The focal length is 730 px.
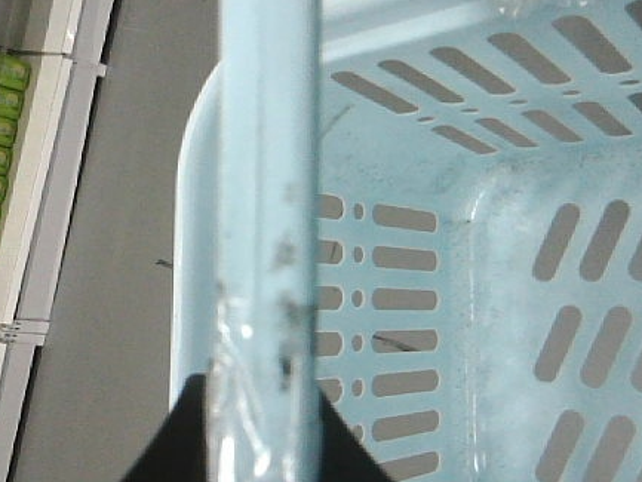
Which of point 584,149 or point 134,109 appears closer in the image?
point 584,149

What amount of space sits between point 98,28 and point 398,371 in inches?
87.28

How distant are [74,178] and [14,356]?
0.60 meters

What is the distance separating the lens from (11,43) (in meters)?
2.41

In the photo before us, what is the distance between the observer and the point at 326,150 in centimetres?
26.3

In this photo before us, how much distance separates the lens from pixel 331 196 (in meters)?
0.28

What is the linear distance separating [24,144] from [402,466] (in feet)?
7.42

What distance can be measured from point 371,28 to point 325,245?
11.3cm

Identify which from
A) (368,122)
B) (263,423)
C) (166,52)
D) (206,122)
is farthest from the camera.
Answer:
(166,52)

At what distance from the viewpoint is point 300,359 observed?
0.08 m

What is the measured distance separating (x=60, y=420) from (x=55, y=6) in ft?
4.25

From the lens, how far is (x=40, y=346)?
91.68 inches

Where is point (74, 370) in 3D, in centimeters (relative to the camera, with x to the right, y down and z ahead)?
(-74.8, 39.5, 218.8)

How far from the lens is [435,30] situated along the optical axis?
191 mm

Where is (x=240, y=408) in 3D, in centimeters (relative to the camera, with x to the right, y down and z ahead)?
(-0.9, 1.9, 8.1)

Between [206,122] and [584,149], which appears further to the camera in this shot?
[584,149]

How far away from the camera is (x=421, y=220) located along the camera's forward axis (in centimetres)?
31.2

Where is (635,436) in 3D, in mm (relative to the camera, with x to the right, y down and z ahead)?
(113, 71, 281)

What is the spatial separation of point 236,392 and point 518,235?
24.7 centimetres

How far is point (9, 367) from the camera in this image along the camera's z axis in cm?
225.1

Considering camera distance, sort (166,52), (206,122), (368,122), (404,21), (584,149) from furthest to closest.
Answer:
1. (166,52)
2. (584,149)
3. (368,122)
4. (206,122)
5. (404,21)

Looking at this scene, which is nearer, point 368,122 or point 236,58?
point 236,58

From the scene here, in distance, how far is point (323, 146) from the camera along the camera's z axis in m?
0.26
